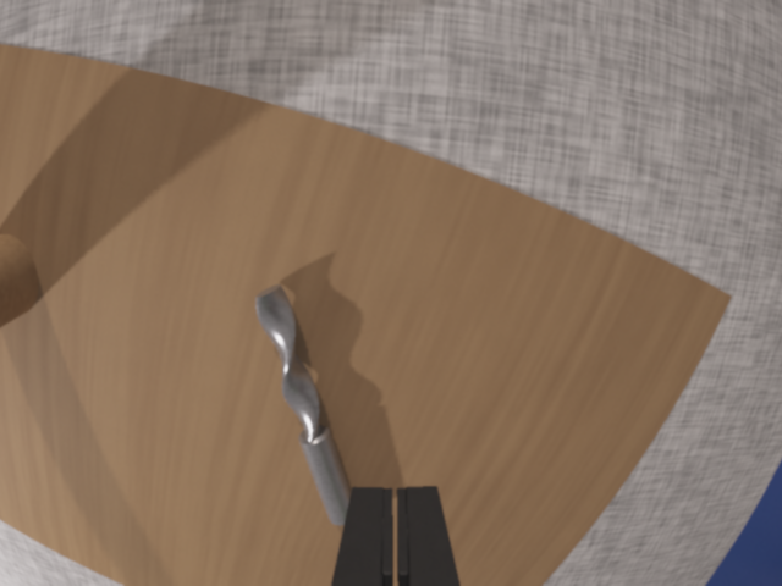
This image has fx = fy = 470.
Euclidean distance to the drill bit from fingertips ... 6.2 cm
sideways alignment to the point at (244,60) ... Left: 4.6 cm
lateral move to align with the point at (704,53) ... Right: 11.1 cm
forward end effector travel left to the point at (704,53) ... 5.8 cm
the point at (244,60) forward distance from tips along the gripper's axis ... 5.7 cm
